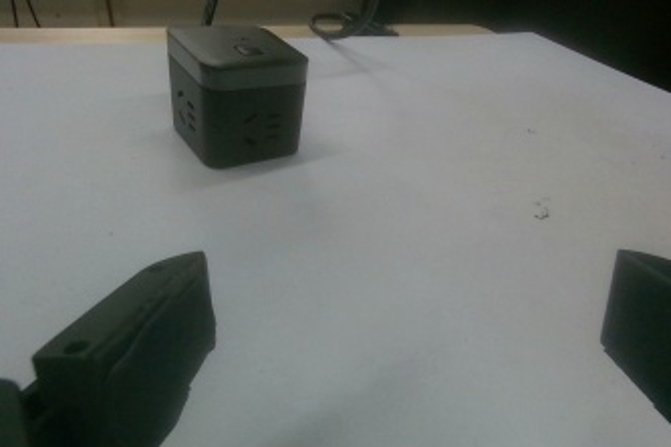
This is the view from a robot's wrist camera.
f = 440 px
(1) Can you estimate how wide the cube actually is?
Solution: 72 mm
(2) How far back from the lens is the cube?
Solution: 216 mm
